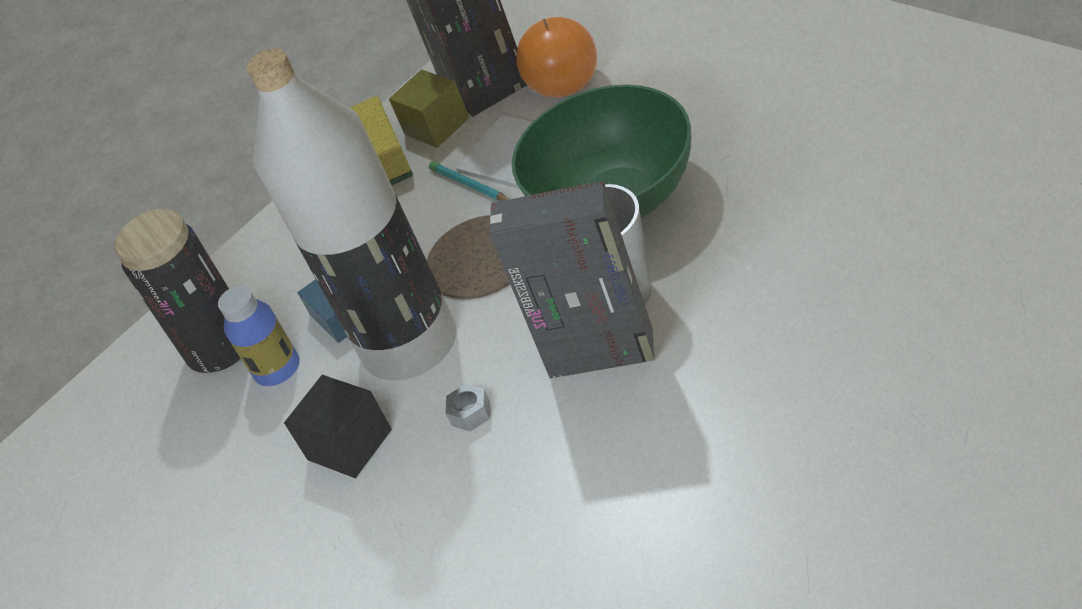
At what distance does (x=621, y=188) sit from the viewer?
121.5 centimetres

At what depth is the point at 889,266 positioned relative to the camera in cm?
120.8

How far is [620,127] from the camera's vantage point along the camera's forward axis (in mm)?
1378

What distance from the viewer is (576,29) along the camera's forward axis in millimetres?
1433

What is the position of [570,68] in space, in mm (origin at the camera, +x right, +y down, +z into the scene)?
(28, -224, 1424)

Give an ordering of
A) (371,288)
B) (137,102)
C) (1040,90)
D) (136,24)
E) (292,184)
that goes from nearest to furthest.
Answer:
(292,184)
(371,288)
(1040,90)
(137,102)
(136,24)

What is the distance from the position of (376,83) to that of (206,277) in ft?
5.211

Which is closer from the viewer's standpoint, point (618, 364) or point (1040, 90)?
point (618, 364)

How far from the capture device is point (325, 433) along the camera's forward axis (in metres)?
1.179

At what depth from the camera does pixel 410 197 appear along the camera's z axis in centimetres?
143.2

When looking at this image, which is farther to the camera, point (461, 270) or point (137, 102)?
point (137, 102)

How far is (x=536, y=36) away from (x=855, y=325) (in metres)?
0.448

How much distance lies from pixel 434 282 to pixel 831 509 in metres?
0.386

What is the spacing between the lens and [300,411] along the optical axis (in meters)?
1.203

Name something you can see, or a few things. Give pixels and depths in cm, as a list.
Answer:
- jar (177,286): 125.9 cm

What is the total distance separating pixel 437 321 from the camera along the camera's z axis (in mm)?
1255

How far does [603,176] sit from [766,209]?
162mm

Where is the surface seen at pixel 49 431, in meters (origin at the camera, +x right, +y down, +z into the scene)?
(-0.441, 0.114, 1.347)
